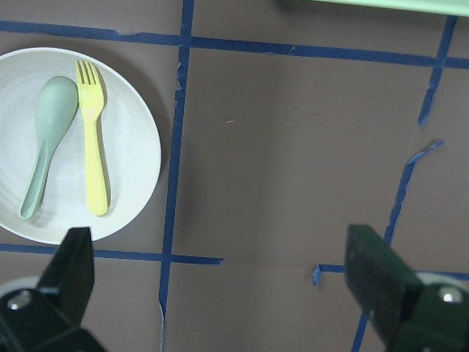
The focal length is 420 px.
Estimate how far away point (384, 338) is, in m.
0.115
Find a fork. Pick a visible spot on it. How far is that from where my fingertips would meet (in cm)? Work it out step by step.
Where the fingertips would meet: pixel (218, 236), depth ≈ 15.9 cm
Fork: pixel (91, 95), depth ≈ 39.2 cm
Ahead = object depth - fingertip depth = 39.2 - 15.9 = 23.3 cm
Right of the fingertips ≈ -10.1 cm
Down from the fingertips ≈ -7.5 cm
Distance = √(ahead² + right² + down²) = √(23.3² + (-10.1)² + (-7.5)²) = 26.5 cm
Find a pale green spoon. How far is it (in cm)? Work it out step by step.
Pixel: (57, 106)
Opposite edges: (20, 216), (66, 77)
Span in pixels = √((66 - 20)² + (216 - 77)²) = 146 px
Actual span ≈ 14.8 cm
Distance from the camera = focal length · actual span / span in pixels = 420 · 14.8 / 146 = 42.6 cm
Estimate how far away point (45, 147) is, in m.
0.405
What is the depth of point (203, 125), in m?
0.415
